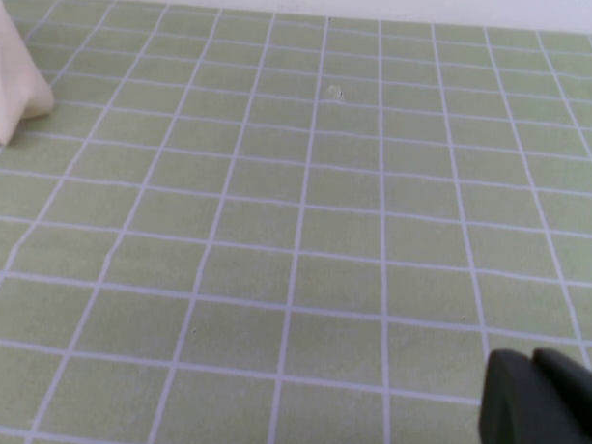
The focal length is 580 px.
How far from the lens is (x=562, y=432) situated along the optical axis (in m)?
0.083

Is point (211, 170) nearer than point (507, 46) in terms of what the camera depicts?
Yes

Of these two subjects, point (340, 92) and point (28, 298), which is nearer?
point (28, 298)

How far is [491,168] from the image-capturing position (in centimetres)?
43.3

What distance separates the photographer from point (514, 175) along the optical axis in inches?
16.92

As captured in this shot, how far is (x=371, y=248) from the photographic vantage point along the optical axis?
36.2cm

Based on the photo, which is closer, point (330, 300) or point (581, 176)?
point (330, 300)

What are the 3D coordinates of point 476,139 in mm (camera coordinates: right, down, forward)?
(141, -64, 460)

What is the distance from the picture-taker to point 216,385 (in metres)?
0.283

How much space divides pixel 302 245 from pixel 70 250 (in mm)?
135

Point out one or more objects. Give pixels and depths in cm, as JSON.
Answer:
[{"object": "case", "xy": [12, 73], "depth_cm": 39.6}]

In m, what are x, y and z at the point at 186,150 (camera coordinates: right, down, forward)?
(-0.077, -0.051, 0.418)

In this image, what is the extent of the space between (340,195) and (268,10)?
28.3 centimetres

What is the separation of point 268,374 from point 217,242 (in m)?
0.096

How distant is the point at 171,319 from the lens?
1.014ft

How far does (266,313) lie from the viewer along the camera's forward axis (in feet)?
1.043

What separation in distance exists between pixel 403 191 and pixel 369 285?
9.3 centimetres

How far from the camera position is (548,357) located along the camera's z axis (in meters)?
0.110
